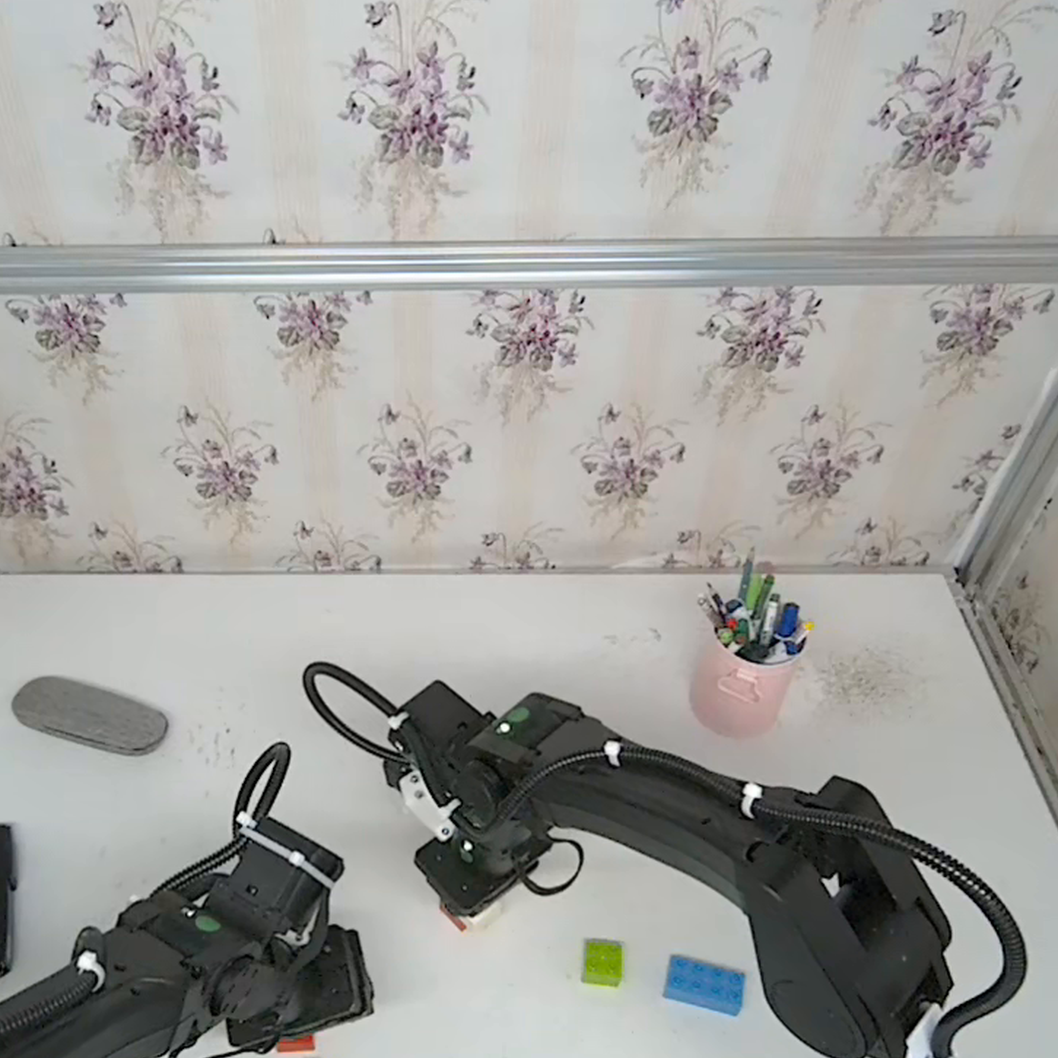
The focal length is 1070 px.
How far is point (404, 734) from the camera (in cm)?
78.0
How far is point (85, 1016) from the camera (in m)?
0.532
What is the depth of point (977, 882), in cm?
48.6
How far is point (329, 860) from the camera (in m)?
0.706
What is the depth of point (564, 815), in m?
0.675
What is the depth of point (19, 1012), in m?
0.515
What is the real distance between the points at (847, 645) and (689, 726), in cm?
21.6
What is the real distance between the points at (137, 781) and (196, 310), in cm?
45.9
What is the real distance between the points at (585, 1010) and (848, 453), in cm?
66.5
